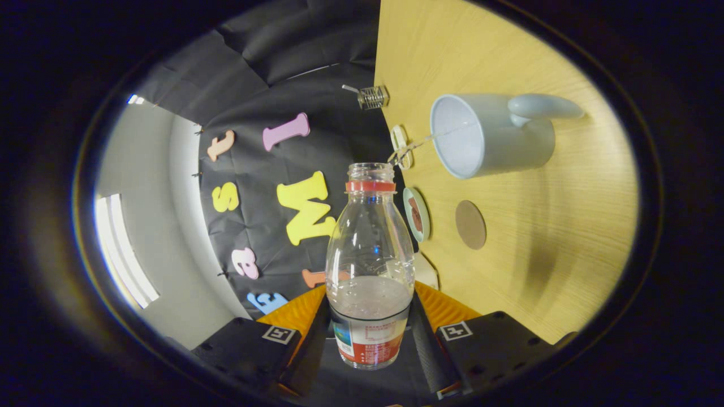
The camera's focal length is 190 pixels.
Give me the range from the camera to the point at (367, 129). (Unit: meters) 0.799 m
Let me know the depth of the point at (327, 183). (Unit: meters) 0.836 m
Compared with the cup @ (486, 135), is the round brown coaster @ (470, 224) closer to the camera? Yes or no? no
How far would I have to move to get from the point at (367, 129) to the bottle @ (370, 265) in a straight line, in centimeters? 85.0 cm
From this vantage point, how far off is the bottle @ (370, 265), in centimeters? 9.5 cm
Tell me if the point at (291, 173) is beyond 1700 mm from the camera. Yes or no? no
